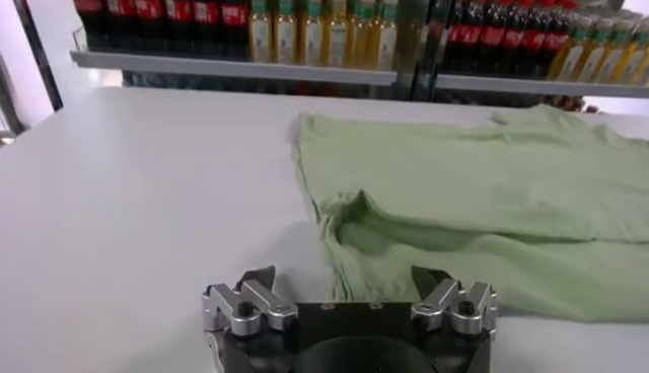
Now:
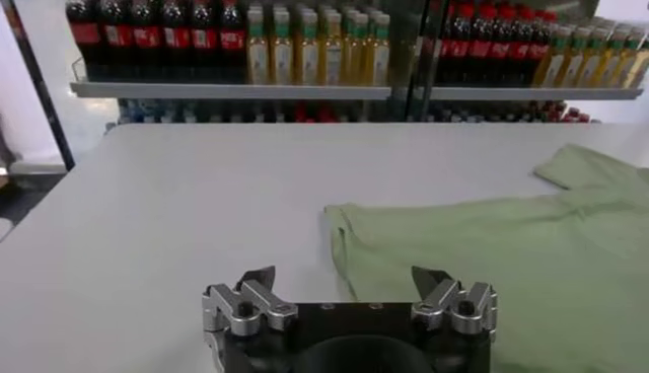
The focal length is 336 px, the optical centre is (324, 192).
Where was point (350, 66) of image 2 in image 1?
[354, 48]
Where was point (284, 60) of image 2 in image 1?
[286, 38]
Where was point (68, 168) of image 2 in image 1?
hidden
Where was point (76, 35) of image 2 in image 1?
[77, 3]
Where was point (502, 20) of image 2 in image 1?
[518, 7]
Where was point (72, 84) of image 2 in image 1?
[72, 53]
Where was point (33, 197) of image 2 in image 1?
hidden
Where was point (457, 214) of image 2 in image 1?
[436, 192]
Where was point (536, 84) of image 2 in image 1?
[552, 77]
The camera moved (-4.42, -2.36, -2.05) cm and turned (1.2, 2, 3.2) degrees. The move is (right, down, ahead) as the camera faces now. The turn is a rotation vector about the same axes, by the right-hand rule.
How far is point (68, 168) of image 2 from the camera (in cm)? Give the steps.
Match in image 1: hidden, so can't triangulate
Depth by eye ≈ 89.3 cm
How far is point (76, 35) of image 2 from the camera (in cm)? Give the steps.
Match in image 1: (77, 3)
Lens distortion: small
Corrected for the turn = (77, 3) rotated by (-1.2, -2, -3.2) degrees = (51, 22)
Parallax in x = 51 - 76 = -25 px
Pixels from centre = 51 - 324 = -273 px
Depth = (focal length · move right - pixels from centre · move ahead) / parallax = (336 · (-4.42) - (-273) · (-2.05)) / (-25) = (-1485.12 - 559.65) / (-25) = -2044.77 / (-25) = 81.8 cm
